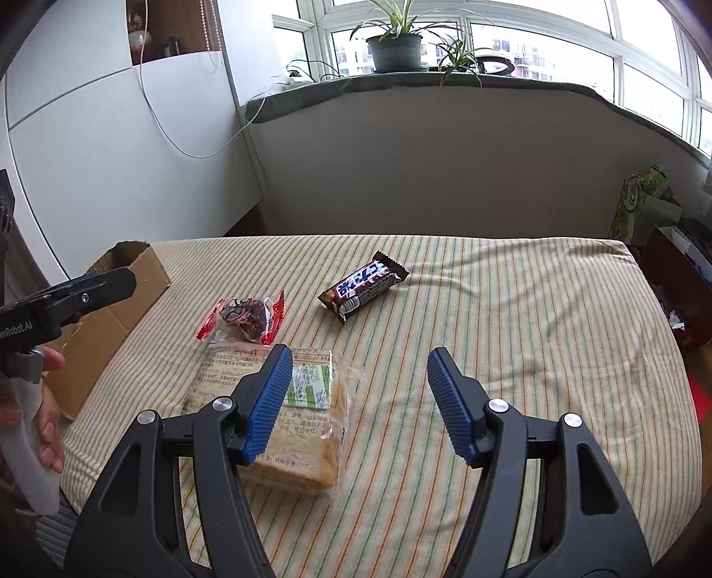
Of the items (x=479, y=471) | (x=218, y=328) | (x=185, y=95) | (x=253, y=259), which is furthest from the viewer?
(x=185, y=95)

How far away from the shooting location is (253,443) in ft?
0.22

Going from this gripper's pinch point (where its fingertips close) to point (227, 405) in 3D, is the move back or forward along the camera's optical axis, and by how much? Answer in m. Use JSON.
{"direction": "back", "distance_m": 0.058}

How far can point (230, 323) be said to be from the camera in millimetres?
213

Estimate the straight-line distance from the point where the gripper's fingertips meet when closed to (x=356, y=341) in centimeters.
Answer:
8.2

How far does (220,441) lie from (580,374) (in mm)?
223

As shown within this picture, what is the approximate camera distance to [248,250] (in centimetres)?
33.3

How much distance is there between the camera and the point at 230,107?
602mm

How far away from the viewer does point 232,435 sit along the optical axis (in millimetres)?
65

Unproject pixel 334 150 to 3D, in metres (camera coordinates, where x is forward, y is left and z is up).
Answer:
(0.654, 0.059, 0.340)

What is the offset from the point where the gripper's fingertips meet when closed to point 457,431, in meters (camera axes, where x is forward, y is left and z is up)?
(-0.056, -0.031, -0.011)

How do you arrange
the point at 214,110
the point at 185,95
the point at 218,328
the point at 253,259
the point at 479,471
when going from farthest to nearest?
the point at 214,110 > the point at 185,95 > the point at 253,259 > the point at 218,328 > the point at 479,471

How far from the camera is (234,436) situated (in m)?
0.07

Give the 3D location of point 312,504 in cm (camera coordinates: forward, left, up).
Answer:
(11.9, 2.6, -13.1)

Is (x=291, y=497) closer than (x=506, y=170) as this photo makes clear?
Yes

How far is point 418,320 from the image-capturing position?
0.22 m

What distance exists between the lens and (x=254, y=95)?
670 mm

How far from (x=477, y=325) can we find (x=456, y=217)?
1.802 feet

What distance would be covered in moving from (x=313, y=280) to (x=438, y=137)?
0.50 m

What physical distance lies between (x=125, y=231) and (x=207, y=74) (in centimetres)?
45.9

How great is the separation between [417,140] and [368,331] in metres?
0.54

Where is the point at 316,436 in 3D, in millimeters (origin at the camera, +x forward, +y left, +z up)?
(126, 21, -81)

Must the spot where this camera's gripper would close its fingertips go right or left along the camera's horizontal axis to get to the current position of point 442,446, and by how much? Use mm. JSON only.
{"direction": "right", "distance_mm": 50}

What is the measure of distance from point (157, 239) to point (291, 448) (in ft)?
1.86

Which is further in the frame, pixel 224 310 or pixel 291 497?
pixel 224 310

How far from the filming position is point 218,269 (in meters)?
0.32

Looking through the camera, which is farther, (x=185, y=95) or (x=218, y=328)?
(x=185, y=95)
